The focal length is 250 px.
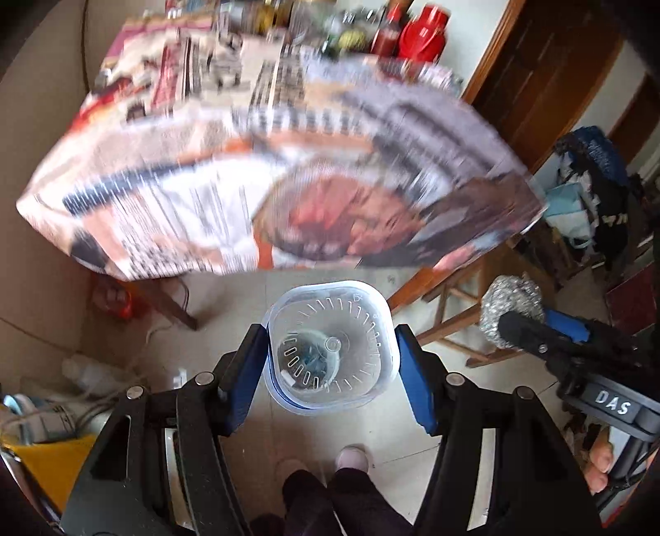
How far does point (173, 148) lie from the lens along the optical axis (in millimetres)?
191

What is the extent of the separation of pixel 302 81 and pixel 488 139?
1.039ft

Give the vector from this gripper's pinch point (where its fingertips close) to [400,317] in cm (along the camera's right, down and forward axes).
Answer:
(27.1, 16.6, 81.4)

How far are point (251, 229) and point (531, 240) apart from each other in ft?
5.471

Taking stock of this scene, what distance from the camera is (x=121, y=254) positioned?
261 mm

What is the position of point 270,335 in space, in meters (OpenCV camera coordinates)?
(-0.029, 0.033, 0.116)

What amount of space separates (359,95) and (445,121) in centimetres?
14.0

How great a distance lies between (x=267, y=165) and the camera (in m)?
0.199

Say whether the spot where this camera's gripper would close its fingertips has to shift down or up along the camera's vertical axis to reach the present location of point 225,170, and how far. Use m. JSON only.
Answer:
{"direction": "up", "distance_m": 0.116}

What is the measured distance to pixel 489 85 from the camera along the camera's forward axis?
1.204 metres

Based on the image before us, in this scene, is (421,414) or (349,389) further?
(349,389)

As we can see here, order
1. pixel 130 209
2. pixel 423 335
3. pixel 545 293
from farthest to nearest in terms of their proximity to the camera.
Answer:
pixel 423 335 → pixel 545 293 → pixel 130 209

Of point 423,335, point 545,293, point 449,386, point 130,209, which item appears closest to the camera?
point 449,386

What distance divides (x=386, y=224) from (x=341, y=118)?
0.134 m

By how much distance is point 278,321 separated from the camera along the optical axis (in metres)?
0.121

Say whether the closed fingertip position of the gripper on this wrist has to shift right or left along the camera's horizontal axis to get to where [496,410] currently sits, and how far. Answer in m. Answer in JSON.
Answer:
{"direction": "right", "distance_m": 0.054}

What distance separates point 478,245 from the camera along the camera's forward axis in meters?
0.362

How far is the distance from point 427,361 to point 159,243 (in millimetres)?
307

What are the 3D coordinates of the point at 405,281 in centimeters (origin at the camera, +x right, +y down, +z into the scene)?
(31.1, 6.5, 102.7)

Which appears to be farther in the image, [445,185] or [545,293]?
[545,293]

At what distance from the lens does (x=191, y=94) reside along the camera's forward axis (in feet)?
0.803

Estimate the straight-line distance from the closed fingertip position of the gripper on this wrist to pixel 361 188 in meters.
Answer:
0.147

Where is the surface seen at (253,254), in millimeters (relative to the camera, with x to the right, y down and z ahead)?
(-97, -14, 311)

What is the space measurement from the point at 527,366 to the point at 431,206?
1267 mm

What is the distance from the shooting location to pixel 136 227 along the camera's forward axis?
0.223 metres

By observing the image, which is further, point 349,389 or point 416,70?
point 416,70

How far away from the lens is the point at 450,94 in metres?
0.428
